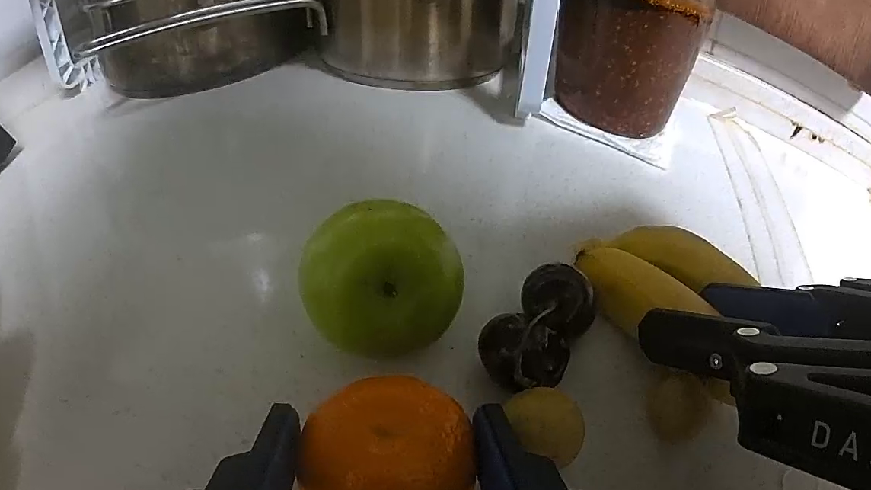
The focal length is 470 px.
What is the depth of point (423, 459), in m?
0.098
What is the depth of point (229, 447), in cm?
13.6
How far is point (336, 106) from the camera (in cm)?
28.2
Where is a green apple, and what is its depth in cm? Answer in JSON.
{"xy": [380, 276], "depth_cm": 13.0}
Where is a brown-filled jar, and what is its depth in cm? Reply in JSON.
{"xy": [638, 4], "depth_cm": 19.2}
